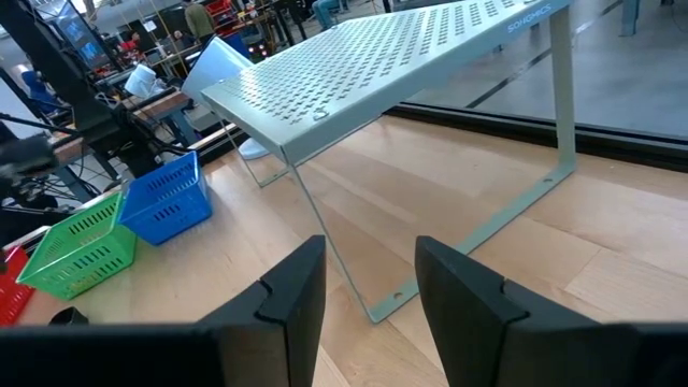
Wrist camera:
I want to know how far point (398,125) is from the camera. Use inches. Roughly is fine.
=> about 21 inches
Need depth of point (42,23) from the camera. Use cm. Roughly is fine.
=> about 50 centimeters
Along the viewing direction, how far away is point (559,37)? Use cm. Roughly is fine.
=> about 25 centimeters
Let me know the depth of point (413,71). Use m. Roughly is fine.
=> about 0.20 meters
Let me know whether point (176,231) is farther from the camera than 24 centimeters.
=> yes
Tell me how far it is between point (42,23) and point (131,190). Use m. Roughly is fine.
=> about 0.27 meters
